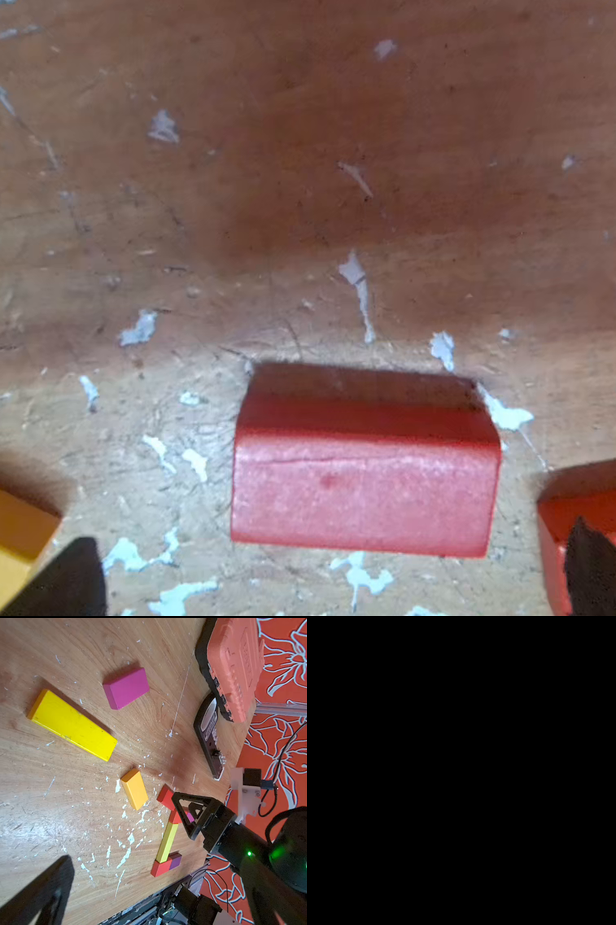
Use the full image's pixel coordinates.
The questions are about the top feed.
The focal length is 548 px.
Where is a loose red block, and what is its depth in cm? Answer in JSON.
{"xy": [361, 483], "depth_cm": 12.4}
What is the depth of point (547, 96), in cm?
12.0
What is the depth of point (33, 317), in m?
0.131
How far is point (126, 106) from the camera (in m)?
0.120
